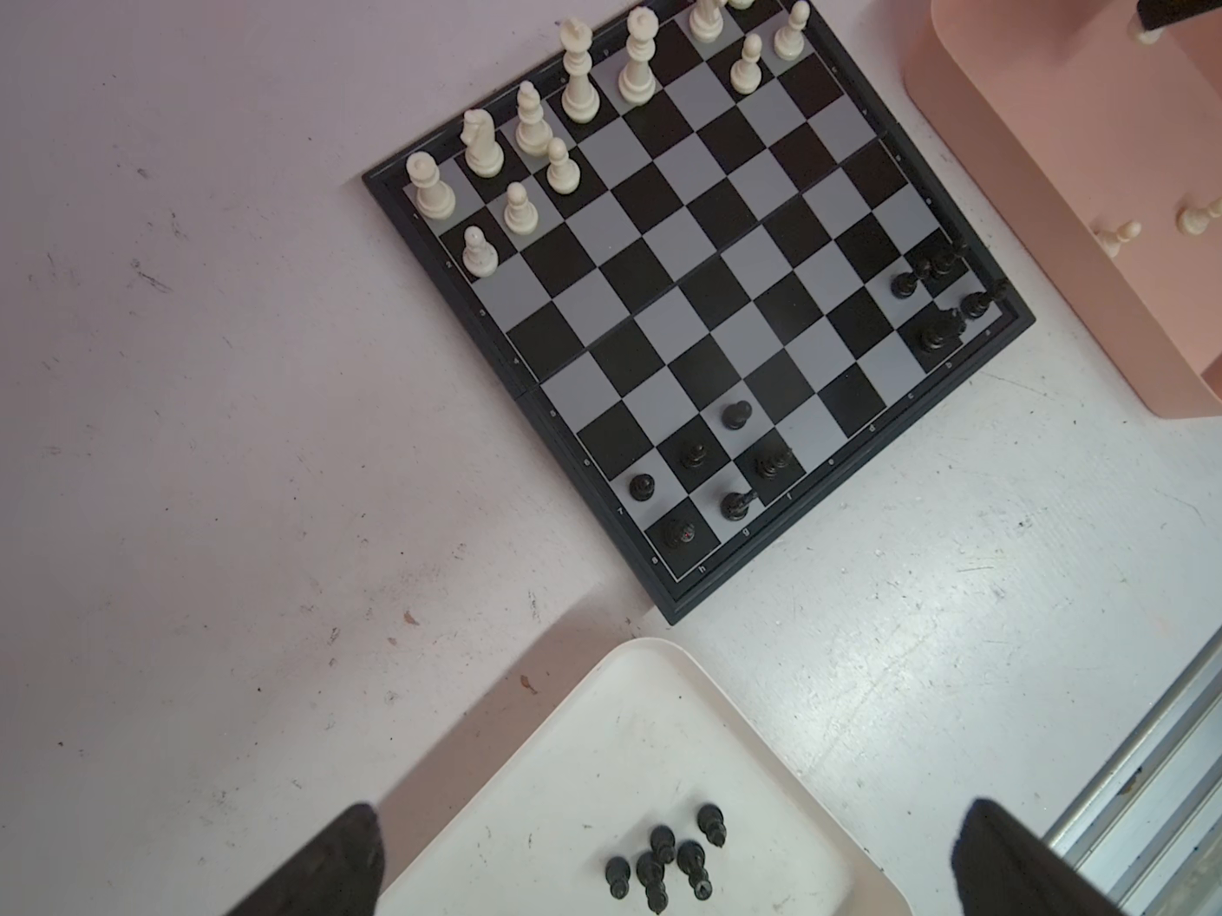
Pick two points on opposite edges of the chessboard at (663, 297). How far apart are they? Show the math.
Physical size ≈ 24.6 cm
Endpoints: (516, 400), (903, 132)
Size in the image = sqrt((903 - 516)^2 + (400 - 132)^2) = 471 px
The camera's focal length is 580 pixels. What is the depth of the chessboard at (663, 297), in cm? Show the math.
Depth = focal length * physical size / size in the image = 580 * 24.6 / 471 = 30.3 cm
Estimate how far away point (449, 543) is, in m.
0.288
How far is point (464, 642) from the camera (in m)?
0.284
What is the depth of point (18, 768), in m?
0.258
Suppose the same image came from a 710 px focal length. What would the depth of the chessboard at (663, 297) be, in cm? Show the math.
Depth = focal length * physical size / size in the image = 710 * 24.6 / 471 = 37.1 cm
